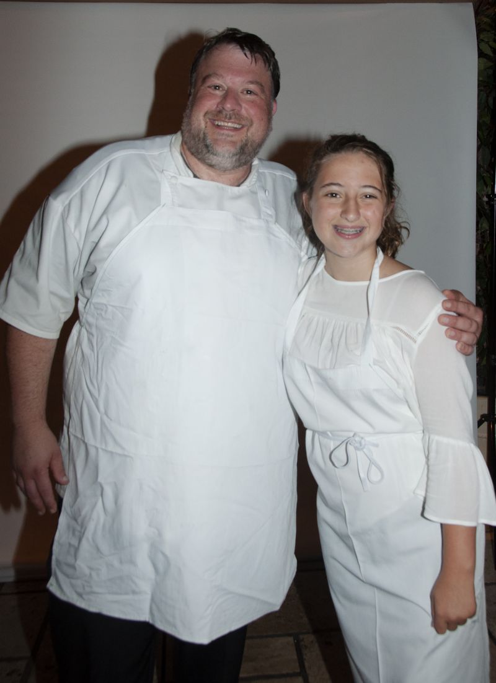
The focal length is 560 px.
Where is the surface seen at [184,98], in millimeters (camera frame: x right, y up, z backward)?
(-240, 918, -2111)

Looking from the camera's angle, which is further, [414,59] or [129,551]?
[414,59]

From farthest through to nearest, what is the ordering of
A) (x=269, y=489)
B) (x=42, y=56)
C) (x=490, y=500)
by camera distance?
(x=42, y=56), (x=269, y=489), (x=490, y=500)

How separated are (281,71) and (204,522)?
1672 millimetres

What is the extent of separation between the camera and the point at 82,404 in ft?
4.13

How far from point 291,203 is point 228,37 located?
42cm

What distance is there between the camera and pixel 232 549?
125 cm

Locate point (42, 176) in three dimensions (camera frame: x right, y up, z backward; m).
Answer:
(-0.79, 0.63, -2.13)

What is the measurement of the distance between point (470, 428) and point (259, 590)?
2.05 ft

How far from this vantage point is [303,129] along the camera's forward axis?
84.8 inches

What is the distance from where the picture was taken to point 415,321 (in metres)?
1.08

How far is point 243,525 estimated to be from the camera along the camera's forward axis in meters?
1.26

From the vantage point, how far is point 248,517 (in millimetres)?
1265

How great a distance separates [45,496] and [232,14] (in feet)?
5.85

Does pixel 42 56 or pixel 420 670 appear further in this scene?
pixel 42 56

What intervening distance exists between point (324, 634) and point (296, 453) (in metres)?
0.99

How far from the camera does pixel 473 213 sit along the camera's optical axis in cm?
216

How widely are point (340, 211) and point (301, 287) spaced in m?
0.23

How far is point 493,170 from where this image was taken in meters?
2.37

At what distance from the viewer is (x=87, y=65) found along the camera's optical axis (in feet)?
6.71

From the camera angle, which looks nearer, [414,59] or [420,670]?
[420,670]

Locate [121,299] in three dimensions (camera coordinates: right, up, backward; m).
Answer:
(-0.28, 0.09, -1.23)

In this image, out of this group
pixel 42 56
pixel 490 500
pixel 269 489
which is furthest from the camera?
pixel 42 56
